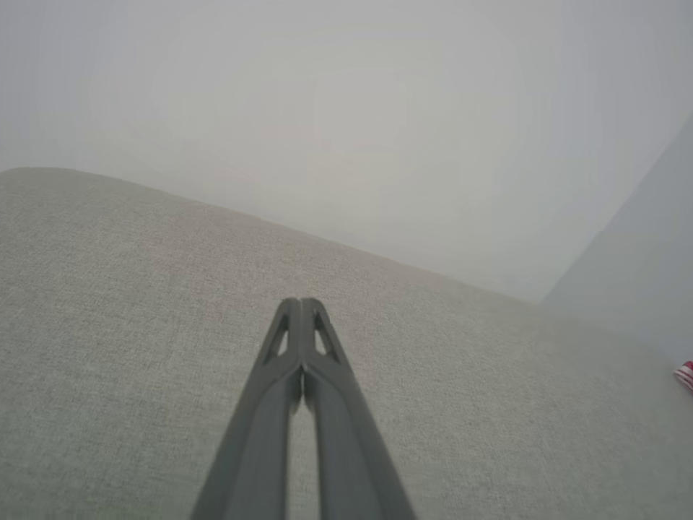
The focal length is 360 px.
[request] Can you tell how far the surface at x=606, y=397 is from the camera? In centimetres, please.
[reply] About 39.4 centimeters.
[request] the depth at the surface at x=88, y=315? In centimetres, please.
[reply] About 22.7 centimeters.
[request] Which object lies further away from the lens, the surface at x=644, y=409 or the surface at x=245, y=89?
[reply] The surface at x=245, y=89.
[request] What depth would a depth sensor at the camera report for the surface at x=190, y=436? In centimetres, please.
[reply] About 19.2 centimeters.
